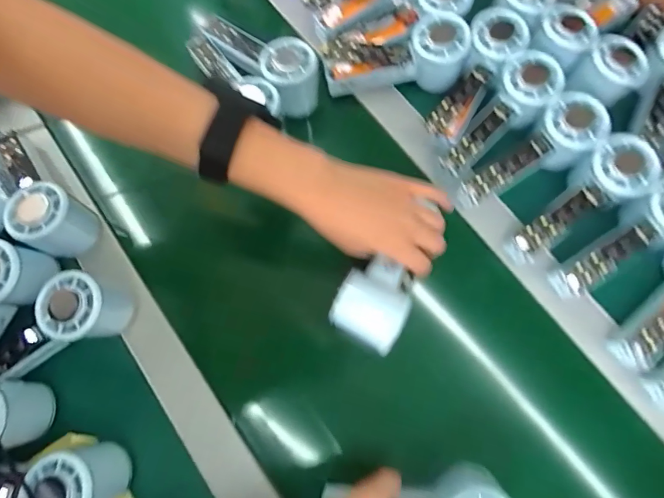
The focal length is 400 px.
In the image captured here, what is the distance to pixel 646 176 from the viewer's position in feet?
1.201

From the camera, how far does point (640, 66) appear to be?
40.3 cm

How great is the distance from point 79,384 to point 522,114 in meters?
0.506

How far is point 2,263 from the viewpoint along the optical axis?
1.131 ft

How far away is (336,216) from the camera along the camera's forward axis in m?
0.295

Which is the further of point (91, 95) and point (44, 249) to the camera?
point (44, 249)

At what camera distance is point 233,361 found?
706 mm

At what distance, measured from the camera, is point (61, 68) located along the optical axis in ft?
0.802

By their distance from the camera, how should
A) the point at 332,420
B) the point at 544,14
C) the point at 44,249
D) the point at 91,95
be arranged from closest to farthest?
the point at 91,95, the point at 44,249, the point at 544,14, the point at 332,420

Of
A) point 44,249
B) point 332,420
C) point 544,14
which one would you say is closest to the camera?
point 44,249

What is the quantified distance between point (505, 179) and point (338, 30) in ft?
0.804

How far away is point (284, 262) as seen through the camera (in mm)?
555

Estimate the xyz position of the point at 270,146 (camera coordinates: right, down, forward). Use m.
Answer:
(-0.043, -0.072, 0.283)

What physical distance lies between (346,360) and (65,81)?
60.1cm

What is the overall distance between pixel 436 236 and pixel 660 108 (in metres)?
0.290

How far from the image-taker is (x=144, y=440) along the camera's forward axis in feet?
1.216

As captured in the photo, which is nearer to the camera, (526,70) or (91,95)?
(91,95)

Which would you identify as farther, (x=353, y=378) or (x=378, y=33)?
(x=353, y=378)

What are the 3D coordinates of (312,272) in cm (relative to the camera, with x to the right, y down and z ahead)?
(-2.6, 3.2, 55.1)

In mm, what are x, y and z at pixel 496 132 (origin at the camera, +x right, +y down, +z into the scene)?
(169, -119, 409)

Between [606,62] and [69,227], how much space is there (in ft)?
1.864

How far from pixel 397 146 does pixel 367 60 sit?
0.096m

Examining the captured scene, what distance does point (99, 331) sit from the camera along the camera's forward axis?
0.364 meters
